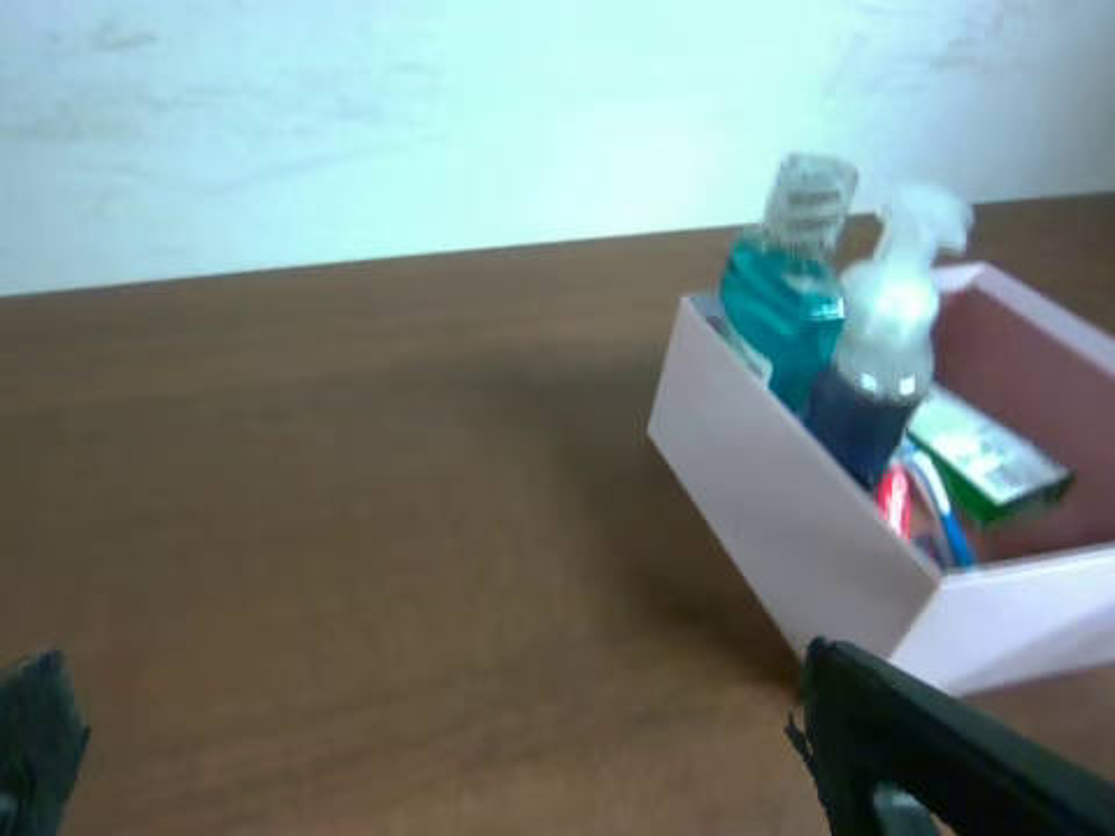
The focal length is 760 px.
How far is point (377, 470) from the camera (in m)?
0.418
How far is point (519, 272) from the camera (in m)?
0.594
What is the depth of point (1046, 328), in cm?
40.0
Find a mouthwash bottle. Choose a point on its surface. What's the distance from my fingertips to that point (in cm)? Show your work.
Where the fingertips would meet: at (442, 686), depth ≈ 9.5 cm
Mouthwash bottle: at (779, 286), depth ≈ 32.7 cm
Ahead = object depth - fingertip depth = 32.7 - 9.5 = 23.2 cm
Right of the fingertips ≈ 14.4 cm
Down from the fingertips ≈ -9.2 cm
Total distance = √(ahead² + right² + down²) = √(23.2² + 14.4² + (-9.2)²) = 28.8 cm
